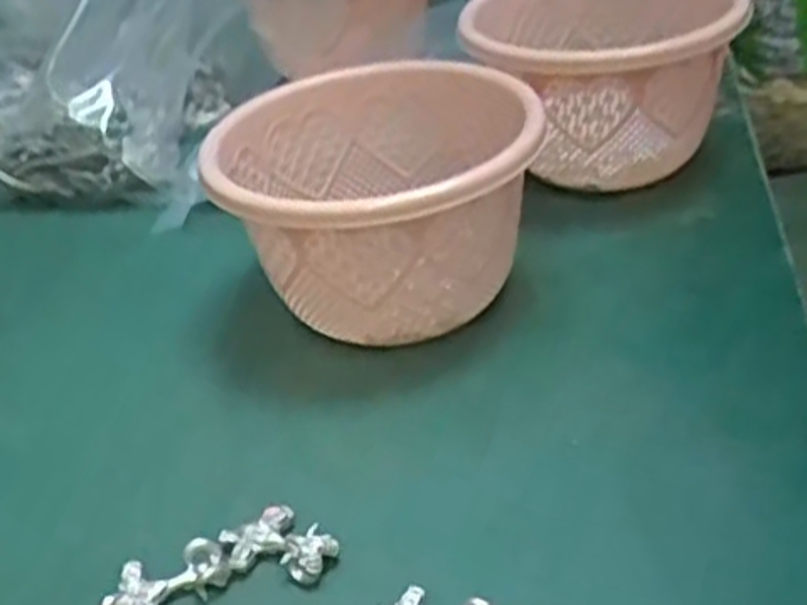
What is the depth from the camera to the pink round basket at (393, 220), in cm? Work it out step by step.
Edge pixels: (198, 152), (538, 150)
Real size across the view: about 15.4 cm
Size in pixels = sqrt((538 - 198)^2 + (152 - 150)^2) = 340 px
Focal length: about 1030 px
Depth = focal length * real size / size in pixels = 1030 * 15.4 / 340 = 46.7 cm
